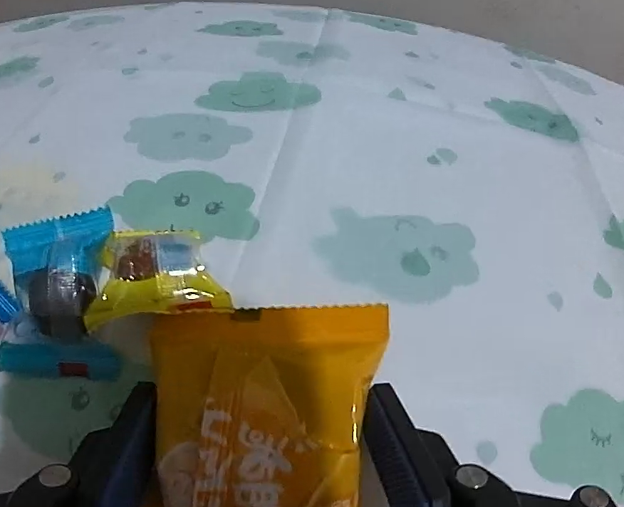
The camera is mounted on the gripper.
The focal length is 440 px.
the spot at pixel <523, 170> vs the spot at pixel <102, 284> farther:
spot at pixel <523, 170>
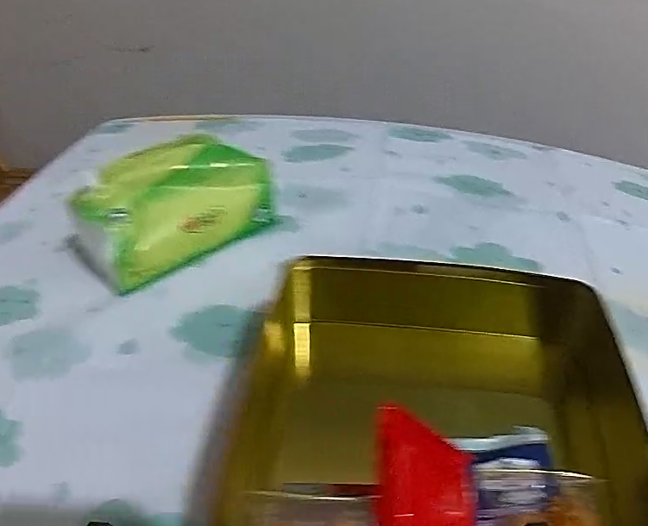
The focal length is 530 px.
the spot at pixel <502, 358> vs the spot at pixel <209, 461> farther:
spot at pixel <502, 358>
